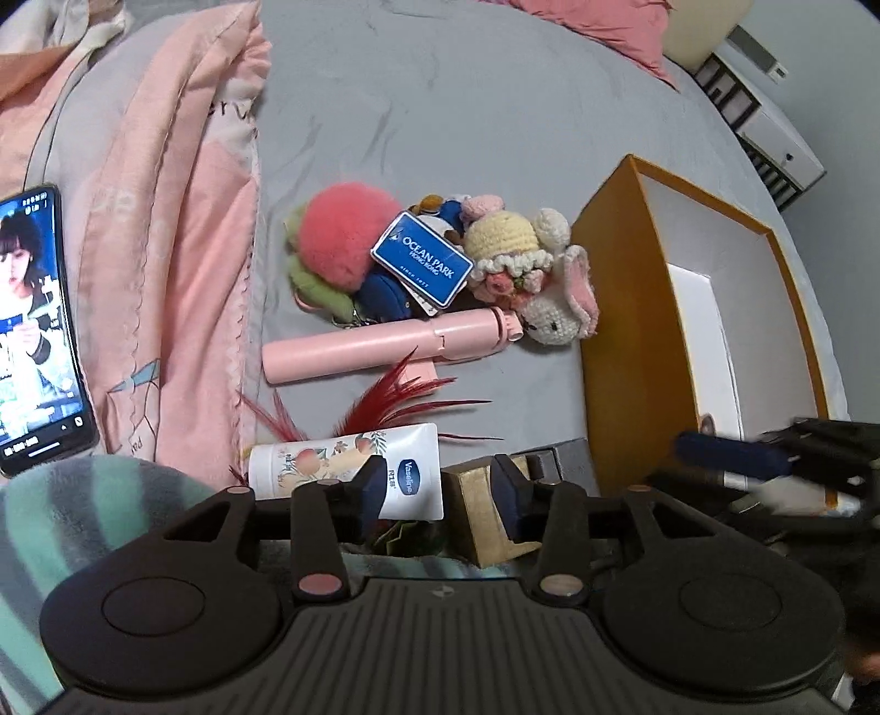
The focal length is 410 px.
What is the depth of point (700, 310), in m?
0.40
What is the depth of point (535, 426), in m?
0.30
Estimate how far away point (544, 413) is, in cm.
30.2
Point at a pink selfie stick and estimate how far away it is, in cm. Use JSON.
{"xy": [385, 347], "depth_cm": 26.1}
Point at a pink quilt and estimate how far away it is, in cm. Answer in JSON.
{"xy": [165, 231], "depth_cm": 19.7}
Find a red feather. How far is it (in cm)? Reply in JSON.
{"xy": [385, 396], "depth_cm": 25.1}
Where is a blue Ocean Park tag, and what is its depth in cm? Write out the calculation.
Pixel: (421, 259)
Endpoints: (384, 231), (461, 287)
Apparent size = √((461 − 384)² + (287 − 231)²) = 95 px
Physical size ≈ 6.0 cm
Distance from the camera = focal length × physical size ÷ apparent size = 410 × 6.0 ÷ 95 = 25.9 cm
